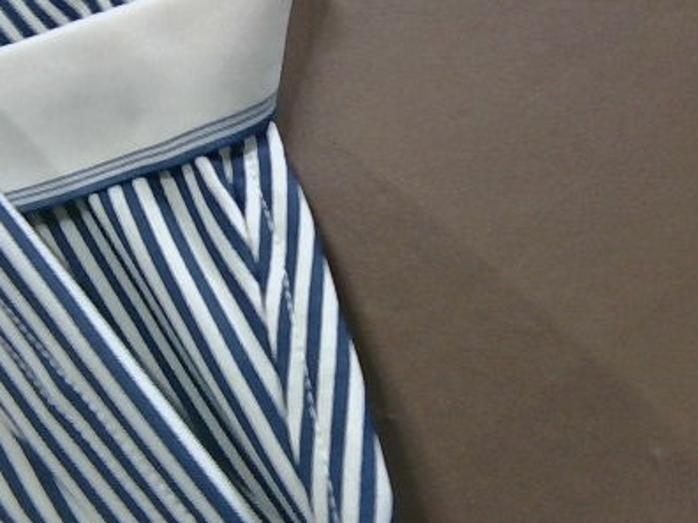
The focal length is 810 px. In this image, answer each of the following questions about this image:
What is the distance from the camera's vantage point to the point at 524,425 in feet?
0.605

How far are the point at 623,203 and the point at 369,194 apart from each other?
5.5 cm

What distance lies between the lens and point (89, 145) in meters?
0.183

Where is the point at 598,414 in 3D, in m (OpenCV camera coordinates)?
(0.053, 0.033, 0.182)

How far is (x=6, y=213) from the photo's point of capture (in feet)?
0.553

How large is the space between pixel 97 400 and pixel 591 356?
0.105 metres

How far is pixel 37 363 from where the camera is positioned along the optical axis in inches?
6.69

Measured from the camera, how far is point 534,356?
0.184m

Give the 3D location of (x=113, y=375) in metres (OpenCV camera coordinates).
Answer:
(-0.049, 0.024, 0.168)

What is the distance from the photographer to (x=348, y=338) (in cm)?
17.8

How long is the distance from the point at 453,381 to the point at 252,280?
0.164 feet

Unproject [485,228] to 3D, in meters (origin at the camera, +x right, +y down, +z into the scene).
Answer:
(0.030, -0.008, 0.185)

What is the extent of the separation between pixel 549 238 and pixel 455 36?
0.050m

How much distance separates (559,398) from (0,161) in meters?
0.137

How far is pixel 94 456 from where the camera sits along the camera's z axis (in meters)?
0.172

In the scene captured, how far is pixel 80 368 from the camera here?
0.169 meters

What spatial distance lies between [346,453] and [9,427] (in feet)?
0.242

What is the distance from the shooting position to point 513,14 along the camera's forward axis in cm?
18.3
